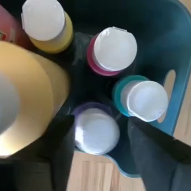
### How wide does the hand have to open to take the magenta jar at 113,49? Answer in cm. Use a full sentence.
The real width of the magenta jar at 113,49 is roughly 3.4 cm.

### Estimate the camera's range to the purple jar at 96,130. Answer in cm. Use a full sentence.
Measured from the camera, the purple jar at 96,130 is 10.9 cm away.

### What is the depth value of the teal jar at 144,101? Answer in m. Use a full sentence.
Looking through the camera, the teal jar at 144,101 is about 0.111 m away.

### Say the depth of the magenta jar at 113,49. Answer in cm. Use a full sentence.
Along the camera's viewing axis, the magenta jar at 113,49 is 10.6 cm out.

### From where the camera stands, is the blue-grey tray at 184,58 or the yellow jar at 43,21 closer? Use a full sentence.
Between the blue-grey tray at 184,58 and the yellow jar at 43,21, the one that comes first in depth is the yellow jar.

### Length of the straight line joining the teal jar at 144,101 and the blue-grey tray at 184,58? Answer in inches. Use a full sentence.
The actual distance between the teal jar at 144,101 and the blue-grey tray at 184,58 is close to 2.2 in.

